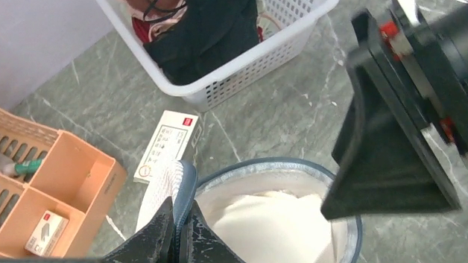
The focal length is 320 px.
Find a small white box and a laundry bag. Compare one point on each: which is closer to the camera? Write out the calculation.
Small white box: pixel (49, 229), depth ≈ 41.0 cm
Laundry bag: pixel (247, 197), depth ≈ 30.2 cm
Compare the depths: 30.2 < 41.0
Closer to the camera: laundry bag
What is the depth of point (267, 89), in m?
0.484
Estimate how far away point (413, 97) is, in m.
0.151
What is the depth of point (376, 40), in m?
0.144
